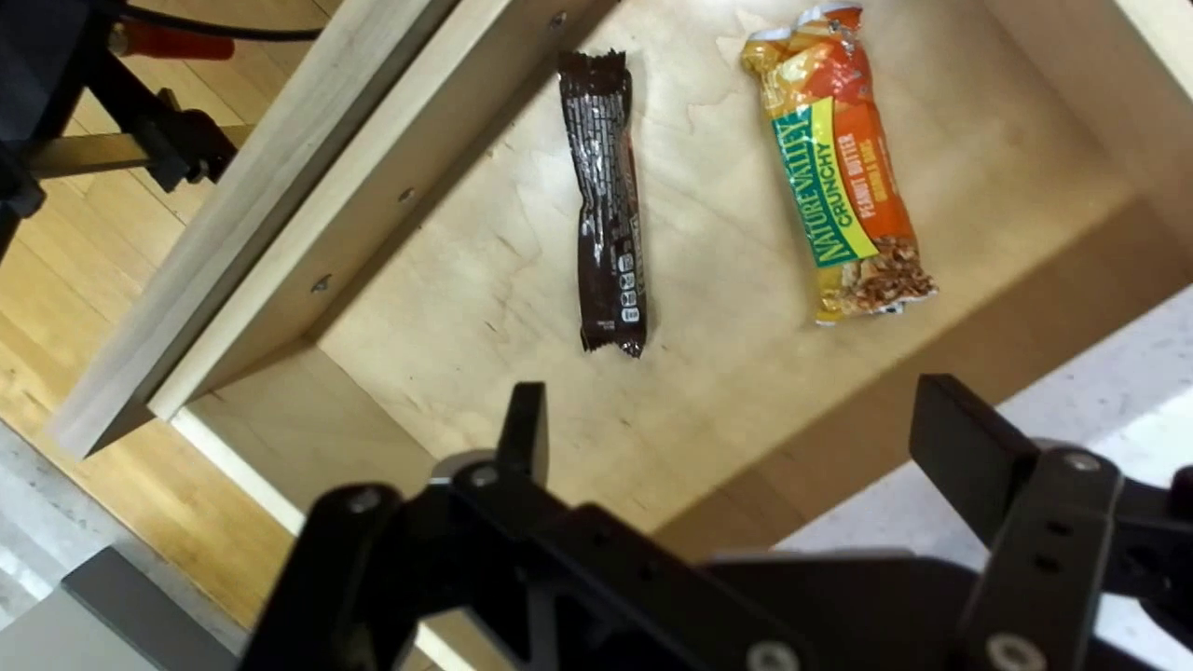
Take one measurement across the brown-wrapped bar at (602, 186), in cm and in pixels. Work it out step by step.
Physical size ≈ 12.7 cm
Edge pixels: (593, 56), (613, 344)
Apparent size = √((613 − 593)² + (344 − 56)²) = 289 px
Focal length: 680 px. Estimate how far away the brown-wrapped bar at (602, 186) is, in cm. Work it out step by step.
Distance = focal length × physical size ÷ apparent size = 680 × 12.7 ÷ 289 = 29.9 cm
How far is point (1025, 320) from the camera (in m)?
0.301
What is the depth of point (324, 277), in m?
0.312
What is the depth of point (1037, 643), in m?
0.069
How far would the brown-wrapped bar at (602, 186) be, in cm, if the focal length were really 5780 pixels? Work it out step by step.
Distance = focal length × physical size ÷ apparent size = 5780 × 12.7 ÷ 289 = 254.0 cm
